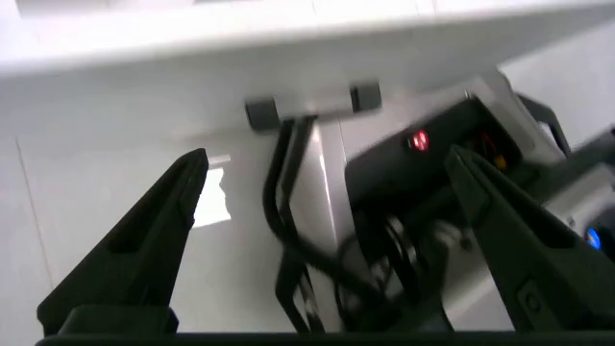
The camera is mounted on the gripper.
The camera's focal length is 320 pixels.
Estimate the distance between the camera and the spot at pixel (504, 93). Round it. roughly 17 in
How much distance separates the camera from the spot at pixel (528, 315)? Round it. roughly 3 in
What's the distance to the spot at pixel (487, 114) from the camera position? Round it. roughly 17 in
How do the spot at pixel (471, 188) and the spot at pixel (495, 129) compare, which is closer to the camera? the spot at pixel (471, 188)
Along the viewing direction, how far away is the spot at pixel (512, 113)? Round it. roughly 17 in
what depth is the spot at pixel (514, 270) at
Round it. roughly 3 in
